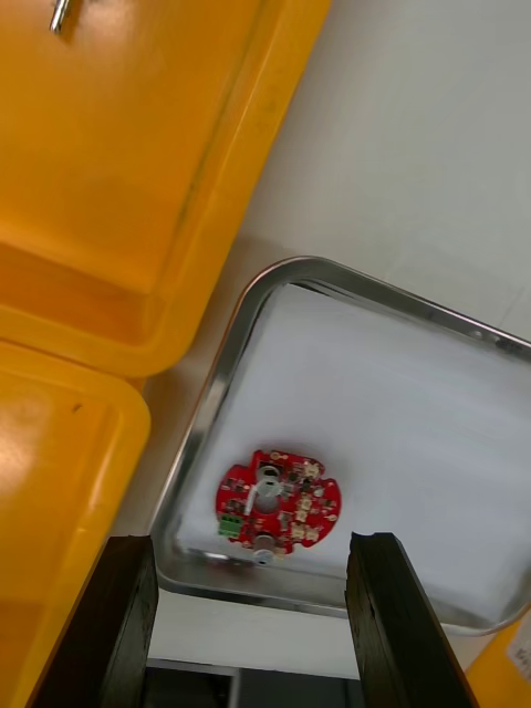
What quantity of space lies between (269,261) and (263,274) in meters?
0.032

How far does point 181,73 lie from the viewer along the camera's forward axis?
0.213 metres

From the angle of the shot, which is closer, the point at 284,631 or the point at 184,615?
the point at 184,615

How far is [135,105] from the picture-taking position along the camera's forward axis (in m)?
0.215

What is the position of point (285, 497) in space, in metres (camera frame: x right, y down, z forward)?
(0.022, 0.110, 0.310)

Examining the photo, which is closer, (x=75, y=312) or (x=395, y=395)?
(x=75, y=312)

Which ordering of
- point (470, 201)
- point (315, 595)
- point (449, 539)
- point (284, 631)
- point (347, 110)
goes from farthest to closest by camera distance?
point (284, 631) → point (449, 539) → point (315, 595) → point (470, 201) → point (347, 110)

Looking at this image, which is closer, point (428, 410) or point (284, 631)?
point (428, 410)

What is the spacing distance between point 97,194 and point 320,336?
0.504ft

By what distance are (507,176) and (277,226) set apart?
0.144m

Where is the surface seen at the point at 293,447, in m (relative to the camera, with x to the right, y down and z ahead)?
(0.027, 0.074, 0.308)

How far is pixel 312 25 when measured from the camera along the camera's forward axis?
15.7 cm

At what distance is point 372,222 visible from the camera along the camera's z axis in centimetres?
26.0

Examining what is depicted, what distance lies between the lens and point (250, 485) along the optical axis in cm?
30.7

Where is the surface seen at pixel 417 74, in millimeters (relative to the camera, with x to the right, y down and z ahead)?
(88, -145, 232)

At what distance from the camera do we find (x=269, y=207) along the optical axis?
247mm

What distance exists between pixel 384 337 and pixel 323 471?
105mm

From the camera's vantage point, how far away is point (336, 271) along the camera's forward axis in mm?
234

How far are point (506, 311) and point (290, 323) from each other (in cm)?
15.4

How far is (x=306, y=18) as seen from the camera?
156 mm

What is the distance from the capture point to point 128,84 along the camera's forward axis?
8.32 inches

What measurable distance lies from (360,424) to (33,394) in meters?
0.217

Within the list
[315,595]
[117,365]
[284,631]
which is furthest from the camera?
[284,631]
